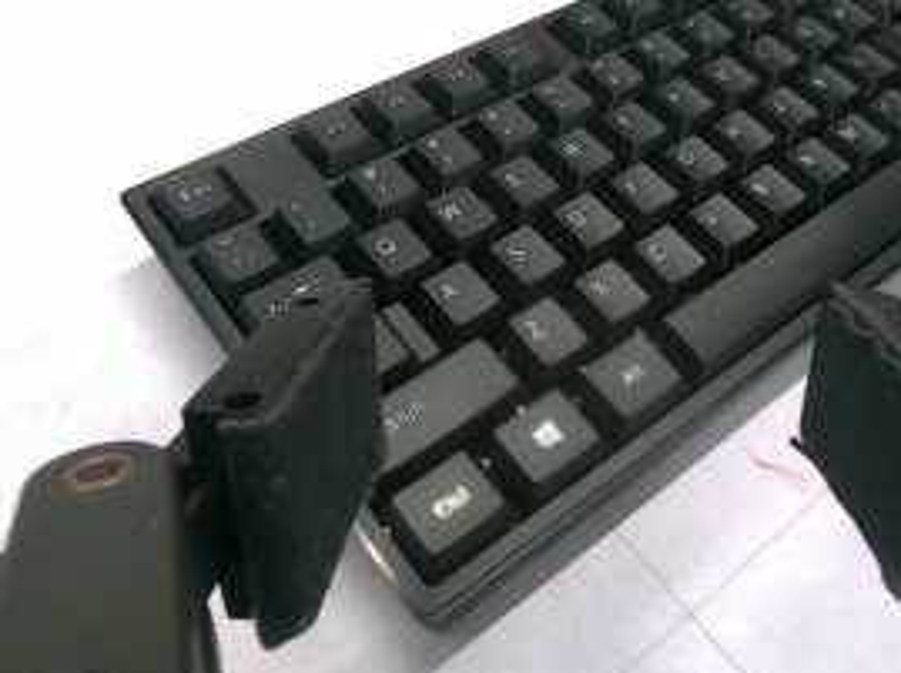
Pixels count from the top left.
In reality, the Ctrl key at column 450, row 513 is 0.02 meters wide.
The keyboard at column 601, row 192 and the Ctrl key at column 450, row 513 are 0.09 meters apart.
